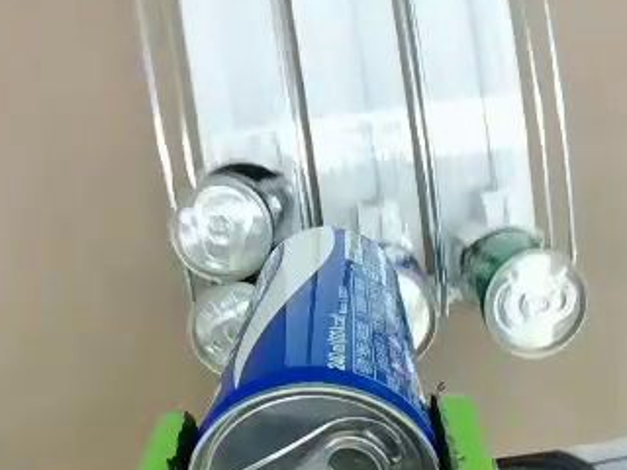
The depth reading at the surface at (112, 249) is 0.49 meters.
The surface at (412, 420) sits 0.12 meters from the camera.
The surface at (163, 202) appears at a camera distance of 0.48 meters.
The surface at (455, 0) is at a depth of 0.44 meters.
